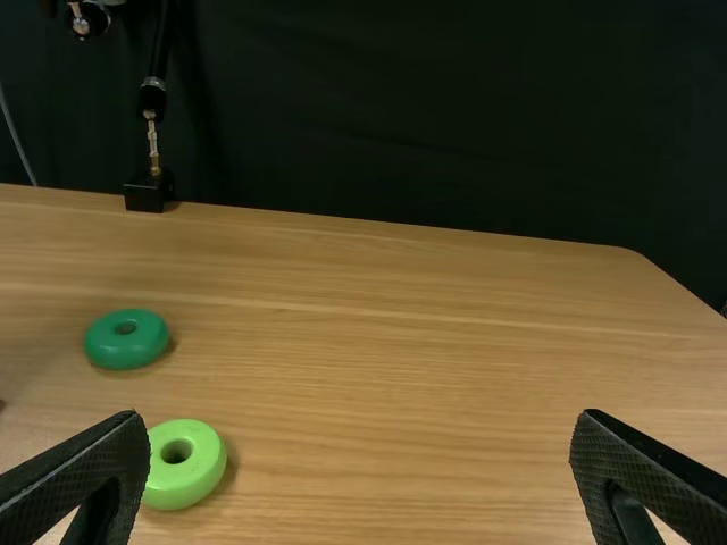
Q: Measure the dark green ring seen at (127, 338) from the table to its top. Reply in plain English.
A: I'd say 0.8 inches.
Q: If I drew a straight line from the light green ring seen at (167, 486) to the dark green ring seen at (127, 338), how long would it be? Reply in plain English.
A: approx 5.3 inches
